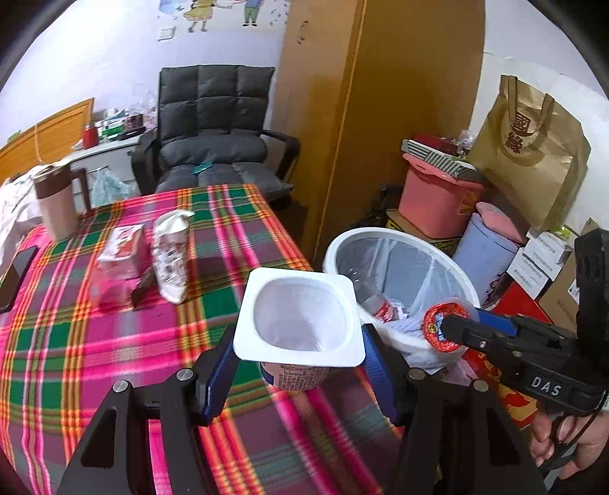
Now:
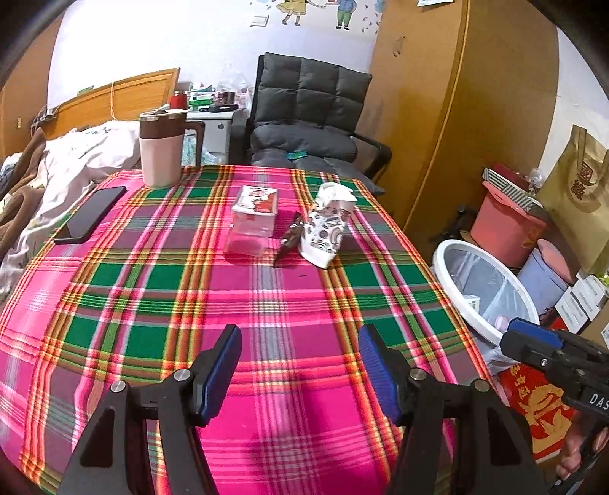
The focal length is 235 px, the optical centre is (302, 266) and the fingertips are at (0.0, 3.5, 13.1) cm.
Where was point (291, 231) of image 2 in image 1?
[149, 269]
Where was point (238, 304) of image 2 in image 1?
[105, 354]
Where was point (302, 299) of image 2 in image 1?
[156, 341]
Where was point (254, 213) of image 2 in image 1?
[115, 259]
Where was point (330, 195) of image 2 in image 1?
[163, 230]
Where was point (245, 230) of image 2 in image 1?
[115, 276]
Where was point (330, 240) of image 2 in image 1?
[177, 273]
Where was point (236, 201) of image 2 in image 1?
[104, 248]
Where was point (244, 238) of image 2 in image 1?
[114, 285]
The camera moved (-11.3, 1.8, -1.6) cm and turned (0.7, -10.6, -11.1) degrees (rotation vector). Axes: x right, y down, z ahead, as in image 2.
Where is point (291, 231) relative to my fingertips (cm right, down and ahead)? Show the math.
Same point in image 1: (149, 269)
Lens distortion: too large to triangulate
Depth by eye: about 26.4 cm
Right of the camera = (x - centre x) * depth / focal length = (291 - 302) * 26.4 / 235 = -1.2 cm
Down from the camera = (y - centre y) * depth / focal length = (231 - 266) * 26.4 / 235 = -3.9 cm
From the fingertips = (right, down, depth) - fingertips = (-1.2, -3.9, 26.4) - (0.0, 3.5, 13.1) = (-1.2, -7.4, 13.3) cm
Would closing now pinch that exact spot? no
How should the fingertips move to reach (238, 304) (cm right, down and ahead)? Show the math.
Same point in image 1: (105, 354)
Lens distortion: too large to triangulate
Depth by eye: about 20.0 cm
Right of the camera: about -5.6 cm
Down from the camera: about 3.3 cm
From the fingertips = (right, down, depth) - fingertips = (-5.6, 3.3, 20.0) - (0.0, 3.5, 13.1) = (-5.6, -0.2, 6.9) cm
Would closing now pinch that exact spot? no
